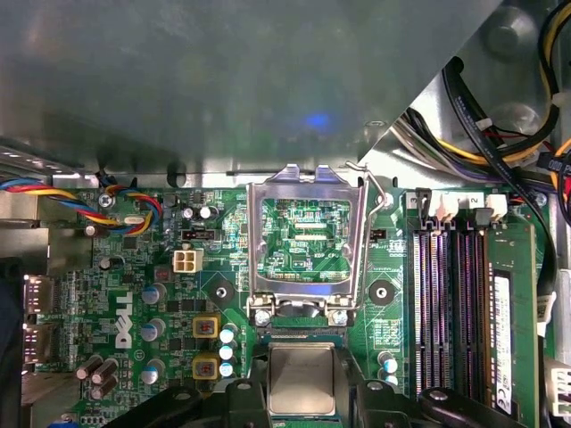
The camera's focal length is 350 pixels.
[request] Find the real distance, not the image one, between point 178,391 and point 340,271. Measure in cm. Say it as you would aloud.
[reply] nine centimetres
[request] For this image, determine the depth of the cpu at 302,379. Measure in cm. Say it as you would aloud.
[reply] fifteen centimetres
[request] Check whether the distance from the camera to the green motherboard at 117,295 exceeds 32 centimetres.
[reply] no
